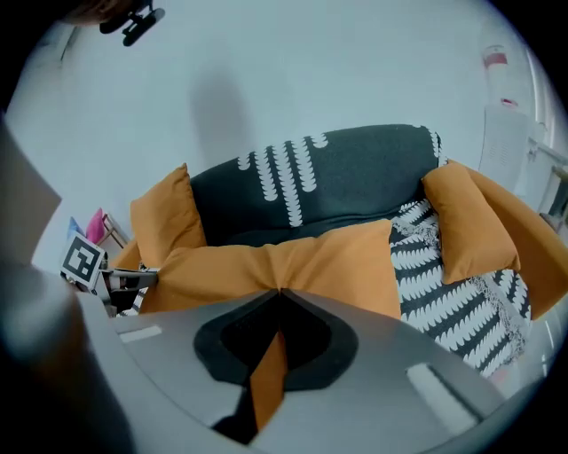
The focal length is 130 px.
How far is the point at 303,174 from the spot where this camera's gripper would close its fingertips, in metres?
0.378

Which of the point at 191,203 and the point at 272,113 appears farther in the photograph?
the point at 191,203

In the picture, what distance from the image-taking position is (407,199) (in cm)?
37.8

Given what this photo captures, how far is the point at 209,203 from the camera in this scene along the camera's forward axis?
49.5 centimetres

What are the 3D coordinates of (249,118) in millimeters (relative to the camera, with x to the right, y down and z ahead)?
(-119, -368, 382)

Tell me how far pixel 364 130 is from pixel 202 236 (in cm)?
68.4

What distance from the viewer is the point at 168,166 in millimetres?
491

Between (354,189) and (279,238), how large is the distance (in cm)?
30.7

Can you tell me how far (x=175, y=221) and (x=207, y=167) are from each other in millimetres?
258

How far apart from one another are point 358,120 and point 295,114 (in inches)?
8.49

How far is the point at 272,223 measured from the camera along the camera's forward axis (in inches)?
19.27

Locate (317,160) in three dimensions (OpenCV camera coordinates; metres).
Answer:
(0.102, -0.203, 0.389)

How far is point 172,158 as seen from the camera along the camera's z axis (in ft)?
1.534

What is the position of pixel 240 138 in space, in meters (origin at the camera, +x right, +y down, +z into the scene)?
(-0.158, -0.314, 0.425)

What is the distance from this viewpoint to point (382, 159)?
1.159ft

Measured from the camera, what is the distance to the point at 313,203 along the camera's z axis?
441mm

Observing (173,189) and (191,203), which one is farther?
(191,203)

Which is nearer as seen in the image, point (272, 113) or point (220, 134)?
point (272, 113)

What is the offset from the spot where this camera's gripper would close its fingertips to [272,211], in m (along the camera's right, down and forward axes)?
(-0.037, -0.101, 0.365)

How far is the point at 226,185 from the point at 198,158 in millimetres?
200

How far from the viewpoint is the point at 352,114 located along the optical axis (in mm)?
345

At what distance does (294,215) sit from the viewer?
0.467 m

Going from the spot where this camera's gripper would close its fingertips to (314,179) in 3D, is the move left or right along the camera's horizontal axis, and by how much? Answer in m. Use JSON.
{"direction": "right", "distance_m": 0.103}

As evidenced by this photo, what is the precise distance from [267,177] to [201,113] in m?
0.367
